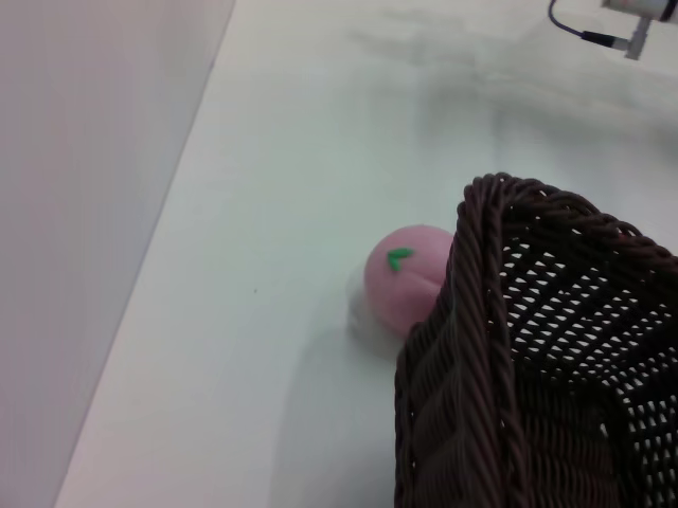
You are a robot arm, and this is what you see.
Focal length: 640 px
> I want to know how far the spot at [337, 93] is from the camera. (in centimeters)
56.9
> Is the spot at [333, 65] nearer the camera than the spot at [215, 189], or is it the reverse?
spot at [215, 189]
> From the camera's point of view, is the spot at [317, 431] more than 78 centimetres away?
No.
> How far back from the lens is the spot at [117, 217]? (in centimeters)
40.1
